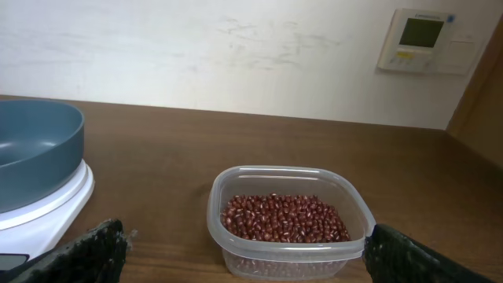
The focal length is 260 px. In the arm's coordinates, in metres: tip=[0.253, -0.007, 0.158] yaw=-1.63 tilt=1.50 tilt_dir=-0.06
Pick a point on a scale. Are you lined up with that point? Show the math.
Scale: at (34, 224)
Spot straight below the gripper: below the picture
Error right in the picture ≈ -0.211 m
Error up in the picture ≈ 0.119 m
Picture right, in the arm's axes = (cos(yaw), sin(yaw)) = (cos(-1.63), sin(-1.63)) = (-0.059, -0.998)
Picture up, in the arm's axes = (-sin(yaw), cos(yaw)) = (0.998, -0.059)
Move = error right × picture right + error up × picture up = -0.211 × (-0.059, -0.998) + 0.119 × (0.998, -0.059) = (0.131, 0.204) m
New position = tip + move = (0.253, -0.007) + (0.131, 0.204) = (0.384, 0.197) m
Distance to move = √(0.131² + 0.204²) = 0.242 m
Lined up (within 0.02 m)? 0.242 ≥ 0.02, so no
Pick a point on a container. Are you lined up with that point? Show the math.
Container: at (262, 260)
Spot straight below the gripper: below the picture
Error right in the picture ≈ 0.023 m
Error up in the picture ≈ 0.084 m
Picture right, in the arm's axes = (cos(yaw), sin(yaw)) = (cos(-1.63), sin(-1.63)) = (-0.059, -0.998)
Picture up, in the arm's axes = (-sin(yaw), cos(yaw)) = (0.998, -0.059)
Move = error right × picture right + error up × picture up = 0.023 × (-0.059, -0.998) + 0.084 × (0.998, -0.059) = (0.082, -0.028) m
New position = tip + move = (0.253, -0.007) + (0.082, -0.028) = (0.335, -0.035) m
Distance to move = √(0.082² + (-0.028)²) = 0.087 m
Lined up (within 0.02 m)? 0.087 ≥ 0.02, so no
